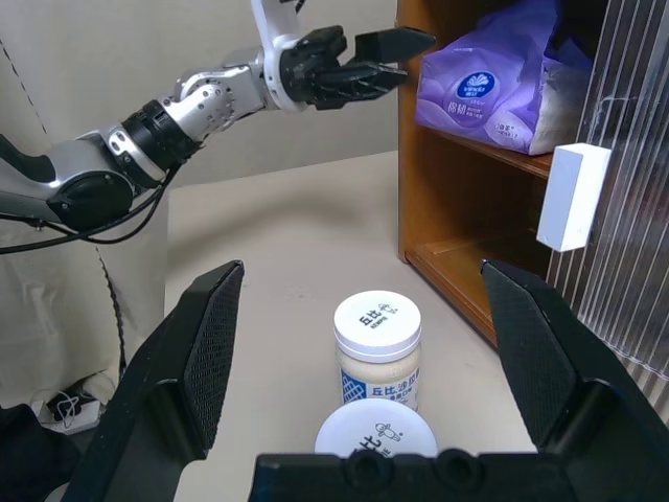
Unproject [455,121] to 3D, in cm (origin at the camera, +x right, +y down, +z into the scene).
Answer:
(9.5, -9.7, 30.9)

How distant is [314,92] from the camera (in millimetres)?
343

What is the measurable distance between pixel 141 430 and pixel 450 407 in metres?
0.267

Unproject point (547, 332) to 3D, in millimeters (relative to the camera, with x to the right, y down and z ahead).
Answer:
(41, 15, 77)

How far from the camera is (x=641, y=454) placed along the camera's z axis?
60mm

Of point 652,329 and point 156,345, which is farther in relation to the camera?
point 652,329

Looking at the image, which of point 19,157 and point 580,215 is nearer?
point 580,215

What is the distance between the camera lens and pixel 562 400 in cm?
7.1

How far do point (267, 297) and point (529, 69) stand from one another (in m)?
0.301

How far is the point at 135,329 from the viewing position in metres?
1.086

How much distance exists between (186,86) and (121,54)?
0.565 meters

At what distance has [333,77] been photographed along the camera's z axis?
330 mm

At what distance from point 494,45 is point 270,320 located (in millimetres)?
290

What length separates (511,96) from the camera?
26.4cm

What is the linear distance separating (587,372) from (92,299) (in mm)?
1140

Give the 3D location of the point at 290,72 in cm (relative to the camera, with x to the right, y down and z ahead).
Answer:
(-3.3, -14.9, 34.3)

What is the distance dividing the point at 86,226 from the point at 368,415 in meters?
0.300

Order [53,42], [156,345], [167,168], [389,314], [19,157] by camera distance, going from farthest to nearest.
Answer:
1. [53,42]
2. [167,168]
3. [19,157]
4. [389,314]
5. [156,345]

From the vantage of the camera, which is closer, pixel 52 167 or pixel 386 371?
pixel 386 371

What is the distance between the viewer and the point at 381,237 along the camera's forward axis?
1.668 feet

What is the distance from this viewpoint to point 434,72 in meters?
0.320

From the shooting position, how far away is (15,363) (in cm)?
99.0

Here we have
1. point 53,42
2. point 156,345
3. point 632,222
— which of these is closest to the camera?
point 156,345
